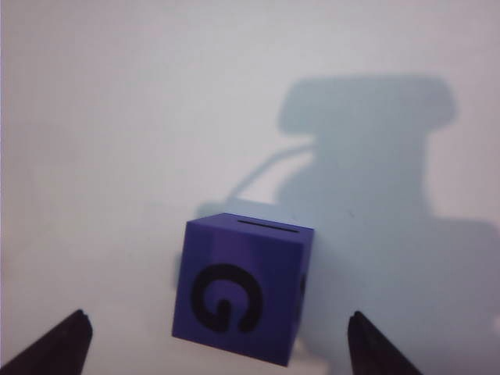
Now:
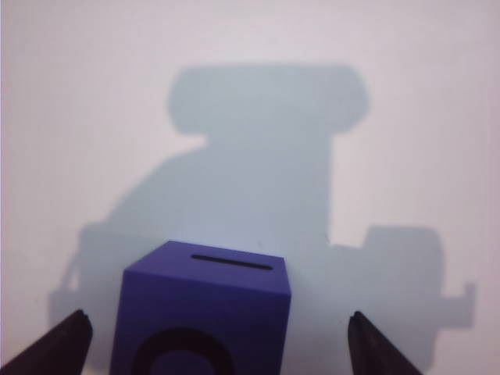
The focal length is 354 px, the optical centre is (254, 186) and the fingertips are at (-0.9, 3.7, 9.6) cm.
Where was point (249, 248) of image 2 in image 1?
[286, 221]
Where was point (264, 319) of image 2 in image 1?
[284, 262]
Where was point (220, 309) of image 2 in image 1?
[252, 252]
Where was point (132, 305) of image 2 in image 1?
[192, 246]
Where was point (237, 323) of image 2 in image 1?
[264, 263]
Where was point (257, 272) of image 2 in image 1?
[285, 232]
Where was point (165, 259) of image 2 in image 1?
[216, 220]
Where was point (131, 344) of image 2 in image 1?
[191, 274]
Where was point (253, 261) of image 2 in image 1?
[285, 227]
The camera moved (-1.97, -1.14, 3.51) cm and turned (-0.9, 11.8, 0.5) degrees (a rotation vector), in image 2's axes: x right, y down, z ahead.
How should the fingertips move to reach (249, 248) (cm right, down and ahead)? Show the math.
Same point in image 1: (286, 221)
Lens distortion: small
Without the rotation = (286, 221) rotated by (0.9, -11.8, -0.5) degrees = (213, 215)
Parallax in x = 213 - 249 = -36 px
Pixels from centre = 213 - 254 = -41 px
Depth = (focal length * move right - pixels from centre * move ahead) / parallax = (354 * (-1.97) - (-41) * 3.51) / (-36) = (-697.38 - (-143.91)) / (-36) = -553.47 / (-36) = 15.4 cm
Right of the camera = (x - centre x) * depth / focal length = (249 - 254) * 15.4 / 354 = -0.2 cm
Down from the camera = (y - centre y) * depth / focal length = (248 - 186) * 15.4 / 354 = 2.7 cm
Offset = (right, down, depth) - fingertips = (-0.2, 2.7, 15.4) - (-0.9, 3.7, 9.6) = (0.7, -1.0, 5.8) cm
Would closing now pinch that exact spot? no
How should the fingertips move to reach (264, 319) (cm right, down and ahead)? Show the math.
Same point in image 1: (284, 262)
Lens distortion: small
Without the rotation = (284, 262) rotated by (0.9, -11.8, -0.5) degrees = (211, 257)
Parallax in y = 257 - 319 = -62 px
Pixels from centre = 257 - 186 = 71 px
Depth = (focal length * move down - pixels from centre * move ahead) / parallax = (354 * (-1.14) - 71 * 3.51) / (-62) = (-403.56 - 249.21) / (-62) = -652.77 / (-62) = 10.5 cm
Right of the camera = (x - centre x) * depth / focal length = (264 - 254) * 10.5 / 354 = 0.3 cm
Down from the camera = (y - centre y) * depth / focal length = (319 - 186) * 10.5 / 354 = 3.9 cm
Offset = (right, down, depth) - fingertips = (0.3, 3.9, 10.5) - (-0.9, 3.7, 9.6) = (1.2, 0.2, 0.9) cm
Would closing now pinch that exact spot? maybe
